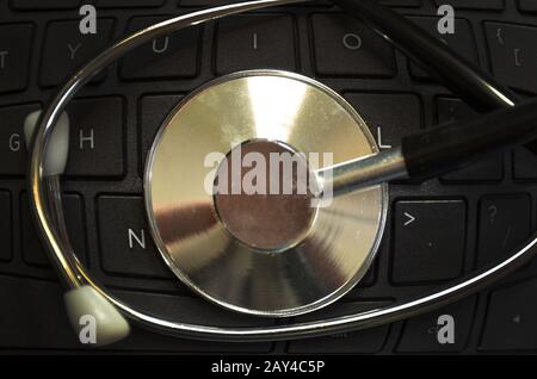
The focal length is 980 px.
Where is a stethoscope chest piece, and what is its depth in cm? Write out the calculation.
Position in the image: (261, 194)
Edges: (216, 80), (307, 311)
Size in the image = √((307 − 216)² + (311 − 80)²) = 248 px
True size ≈ 4.7 cm
Distance = focal length × true size ÷ size in the image = 980 × 4.7 ÷ 248 = 18.6 cm
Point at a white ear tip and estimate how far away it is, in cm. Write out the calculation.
Position in the image: (94, 317)
Edges: (67, 292), (118, 340)
Size in the image = √((118 − 67)² + (340 − 292)²) = 70 px
True size ≈ 1.3 cm
Distance = focal length × true size ÷ size in the image = 980 × 1.3 ÷ 70 = 18.2 cm
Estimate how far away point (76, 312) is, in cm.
17.9
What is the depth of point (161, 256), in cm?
18.7
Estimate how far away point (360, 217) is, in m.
0.186
